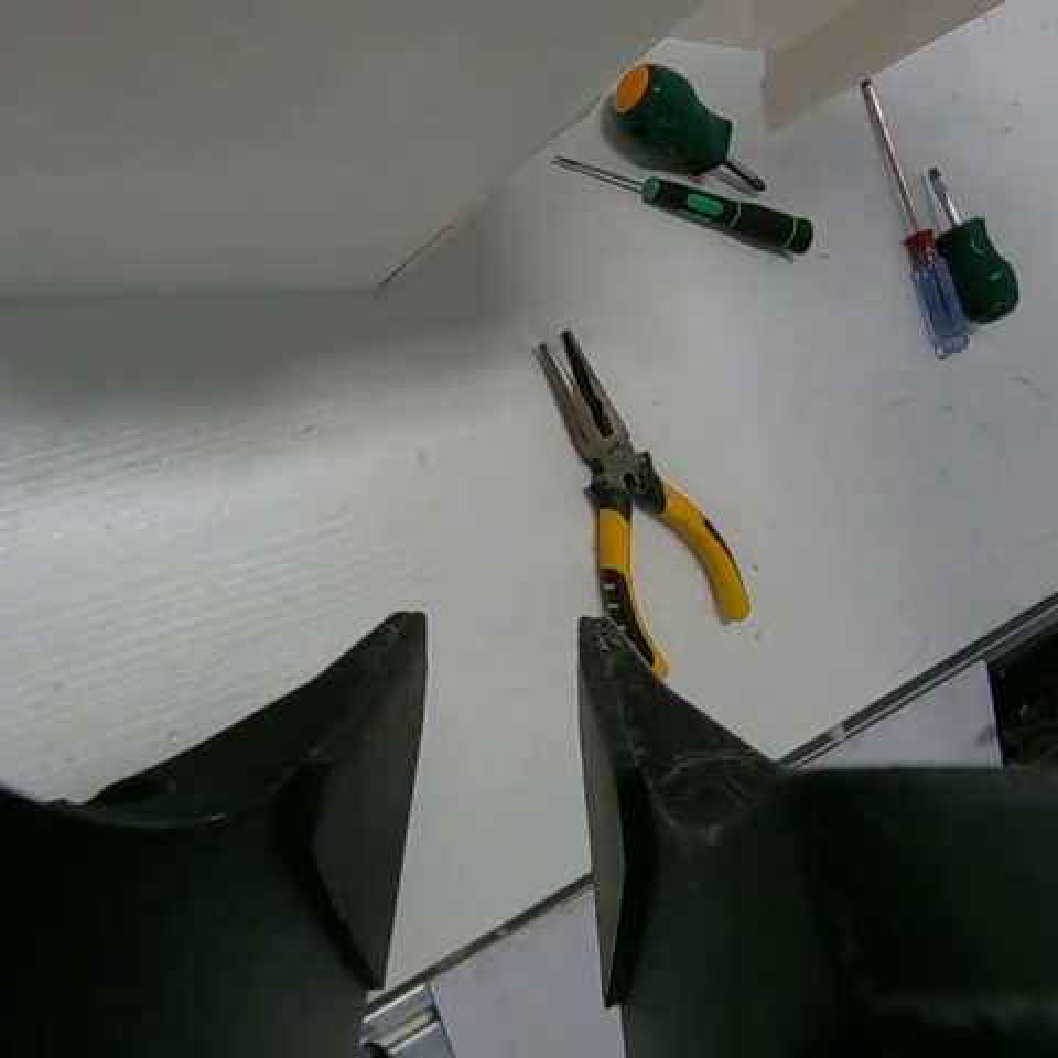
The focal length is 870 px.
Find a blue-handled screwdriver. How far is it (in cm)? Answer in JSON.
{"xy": [931, 274], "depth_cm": 50.4}
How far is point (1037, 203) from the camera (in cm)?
56.8
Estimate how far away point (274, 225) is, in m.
0.262
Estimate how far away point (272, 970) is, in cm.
7.4
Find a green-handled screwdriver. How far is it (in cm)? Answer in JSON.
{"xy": [759, 225], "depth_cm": 43.7}
